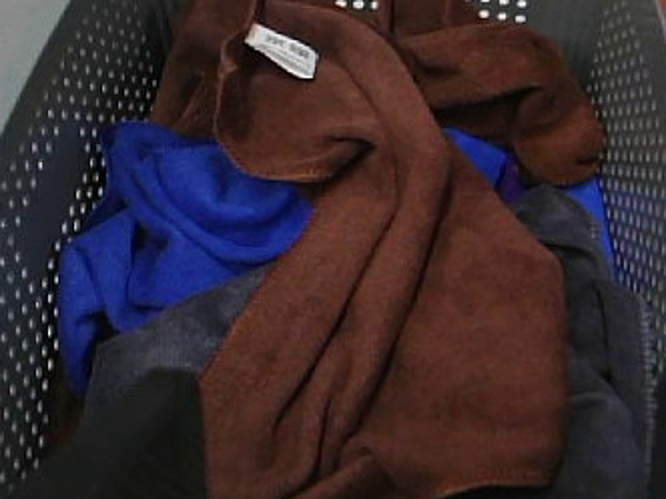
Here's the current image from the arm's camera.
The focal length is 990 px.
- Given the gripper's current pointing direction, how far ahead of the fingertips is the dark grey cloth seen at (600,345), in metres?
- 0.241 m
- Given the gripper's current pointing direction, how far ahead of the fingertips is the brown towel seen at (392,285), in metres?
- 0.250 m
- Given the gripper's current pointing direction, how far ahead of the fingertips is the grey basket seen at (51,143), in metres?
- 0.298 m
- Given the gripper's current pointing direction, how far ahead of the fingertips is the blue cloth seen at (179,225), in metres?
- 0.297 m
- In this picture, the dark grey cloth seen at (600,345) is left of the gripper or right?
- Right
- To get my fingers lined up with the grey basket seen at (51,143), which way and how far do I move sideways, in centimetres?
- 15.4 cm left
